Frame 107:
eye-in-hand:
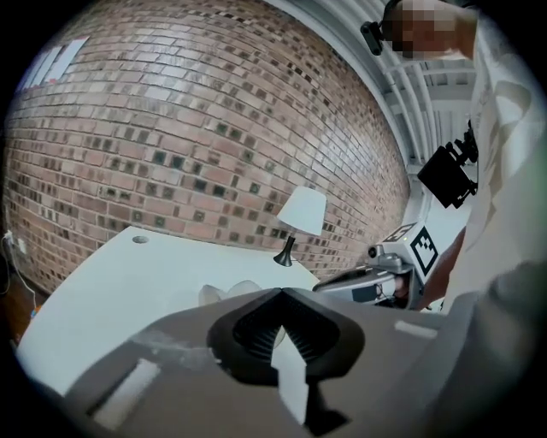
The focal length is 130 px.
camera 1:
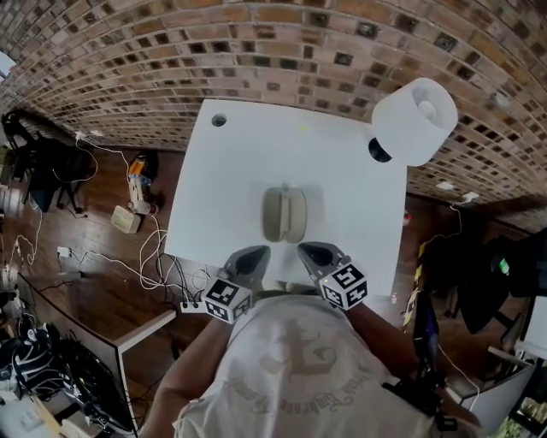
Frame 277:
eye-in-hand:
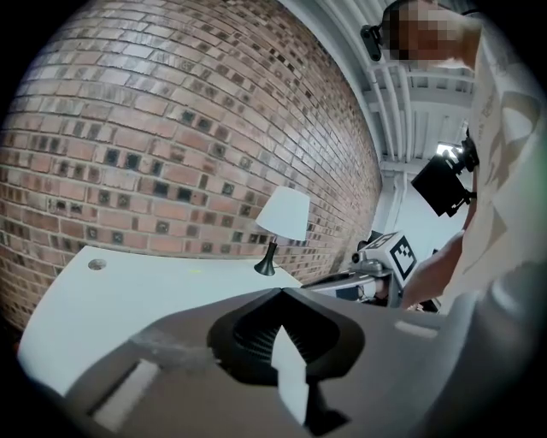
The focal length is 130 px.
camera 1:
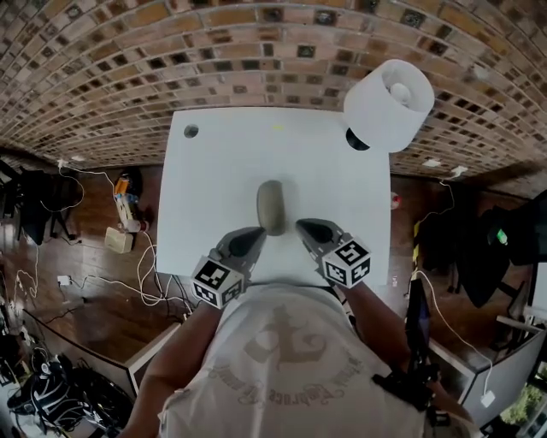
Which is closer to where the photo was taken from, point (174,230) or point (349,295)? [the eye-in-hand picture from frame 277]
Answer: Should be point (349,295).
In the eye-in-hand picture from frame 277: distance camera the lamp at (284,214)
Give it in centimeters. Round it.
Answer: The lamp at (284,214) sits about 45 centimeters away.
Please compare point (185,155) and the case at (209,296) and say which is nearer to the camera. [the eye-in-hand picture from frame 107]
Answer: The case at (209,296) is nearer.
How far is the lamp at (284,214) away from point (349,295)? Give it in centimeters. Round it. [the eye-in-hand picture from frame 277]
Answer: The distance is about 33 centimeters.
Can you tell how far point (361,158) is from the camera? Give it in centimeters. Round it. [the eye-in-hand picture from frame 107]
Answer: 82 centimeters.
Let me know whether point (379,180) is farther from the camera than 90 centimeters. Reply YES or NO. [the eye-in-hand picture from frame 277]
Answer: YES.
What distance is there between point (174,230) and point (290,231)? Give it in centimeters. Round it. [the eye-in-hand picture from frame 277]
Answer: Roughly 40 centimeters.
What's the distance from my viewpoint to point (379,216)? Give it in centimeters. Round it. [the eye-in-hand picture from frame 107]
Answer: Roughly 123 centimeters.
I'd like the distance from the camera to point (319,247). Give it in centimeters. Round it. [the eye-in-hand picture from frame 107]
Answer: Its depth is about 84 centimeters.
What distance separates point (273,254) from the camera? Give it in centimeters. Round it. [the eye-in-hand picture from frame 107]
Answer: About 65 centimeters.
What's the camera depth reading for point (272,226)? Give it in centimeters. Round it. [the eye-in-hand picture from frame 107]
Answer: 64 centimeters from the camera.
